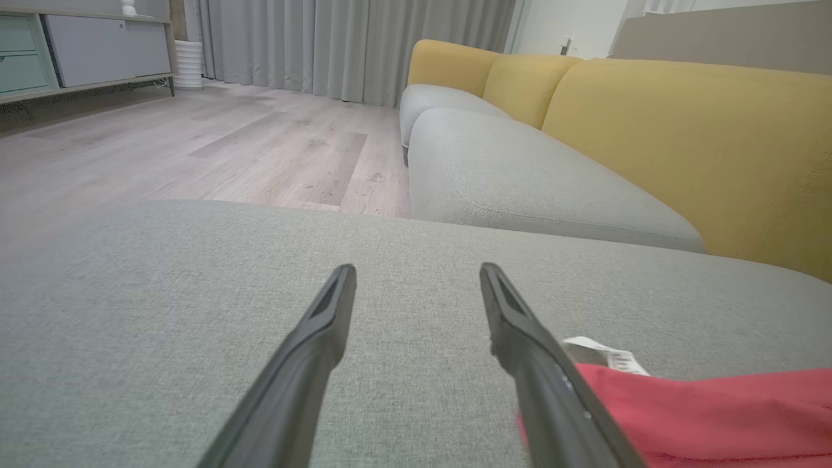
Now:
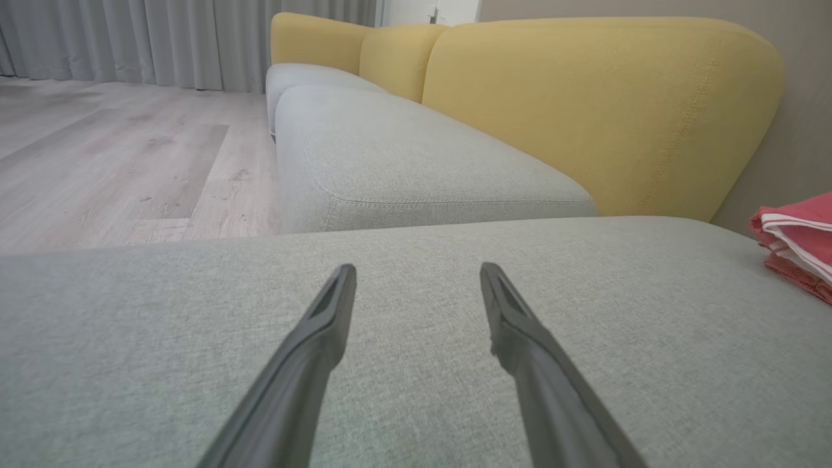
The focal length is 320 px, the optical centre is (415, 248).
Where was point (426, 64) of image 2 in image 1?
[552, 94]
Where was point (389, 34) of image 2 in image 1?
[518, 62]
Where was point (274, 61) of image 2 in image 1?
[411, 81]
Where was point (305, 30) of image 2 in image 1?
[441, 56]
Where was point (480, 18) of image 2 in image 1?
[614, 52]
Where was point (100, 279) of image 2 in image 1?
[373, 227]
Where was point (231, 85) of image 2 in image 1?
[369, 99]
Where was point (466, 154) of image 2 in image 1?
[581, 183]
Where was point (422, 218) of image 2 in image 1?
[536, 229]
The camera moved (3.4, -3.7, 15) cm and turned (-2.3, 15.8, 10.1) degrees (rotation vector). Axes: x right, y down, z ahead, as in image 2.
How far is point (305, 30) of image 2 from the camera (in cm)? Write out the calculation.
In image 1: (441, 56)
Lens distortion: small
With the camera's turn undone = (441, 56) rotated by (2.3, -15.8, -10.1) degrees = (314, 38)
Shift in x = 314 − 305 = 9 px, too small to triangulate
Estimated depth ≈ 215.0 cm
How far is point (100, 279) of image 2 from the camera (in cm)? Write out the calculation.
In image 1: (373, 227)
Lens distortion: too large to triangulate
Estimated depth ≈ 17.3 cm
